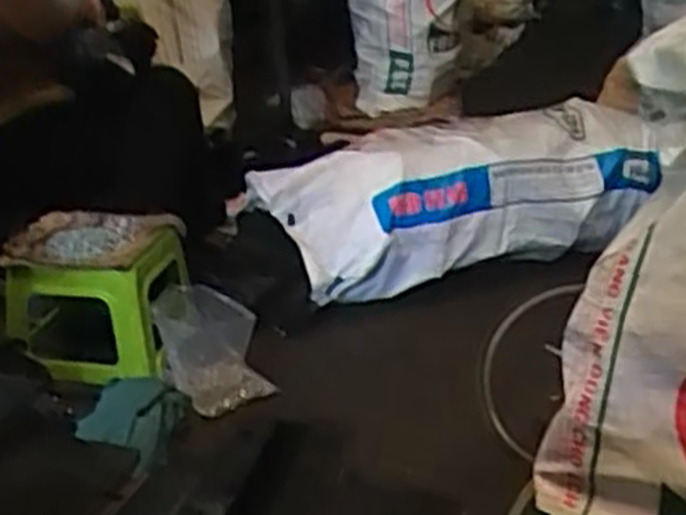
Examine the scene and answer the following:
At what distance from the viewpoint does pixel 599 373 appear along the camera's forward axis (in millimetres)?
937

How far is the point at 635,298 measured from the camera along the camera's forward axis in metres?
0.90

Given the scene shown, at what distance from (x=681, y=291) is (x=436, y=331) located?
0.83 m

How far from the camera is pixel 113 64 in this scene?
1962mm

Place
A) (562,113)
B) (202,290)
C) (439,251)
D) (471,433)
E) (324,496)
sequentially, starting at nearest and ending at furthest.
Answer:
1. (324,496)
2. (471,433)
3. (202,290)
4. (439,251)
5. (562,113)

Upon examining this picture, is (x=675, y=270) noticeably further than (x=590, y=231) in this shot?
No

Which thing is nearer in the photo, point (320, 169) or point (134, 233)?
point (134, 233)

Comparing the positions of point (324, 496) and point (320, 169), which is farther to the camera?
point (320, 169)

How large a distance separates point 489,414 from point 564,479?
0.60 metres

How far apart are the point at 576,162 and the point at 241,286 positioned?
783mm

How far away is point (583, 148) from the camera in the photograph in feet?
7.06

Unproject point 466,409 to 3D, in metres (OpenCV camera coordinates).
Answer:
(0.205, 0.252, 1.588)

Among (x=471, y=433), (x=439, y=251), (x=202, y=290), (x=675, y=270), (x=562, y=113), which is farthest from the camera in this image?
(x=562, y=113)

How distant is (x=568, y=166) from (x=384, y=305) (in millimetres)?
534

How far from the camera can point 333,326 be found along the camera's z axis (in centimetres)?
185.7

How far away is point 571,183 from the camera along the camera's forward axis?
208.3 centimetres

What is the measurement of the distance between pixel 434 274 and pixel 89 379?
74.6 centimetres

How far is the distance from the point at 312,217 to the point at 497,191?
40.5 centimetres

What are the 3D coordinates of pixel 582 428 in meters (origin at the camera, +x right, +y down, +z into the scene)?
(0.236, 0.168, 0.948)

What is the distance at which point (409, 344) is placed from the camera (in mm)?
1698

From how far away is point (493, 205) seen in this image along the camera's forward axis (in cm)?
203.9

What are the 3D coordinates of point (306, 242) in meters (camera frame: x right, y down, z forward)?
(-0.074, -0.030, 1.951)

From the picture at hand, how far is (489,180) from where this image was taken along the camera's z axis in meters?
2.04
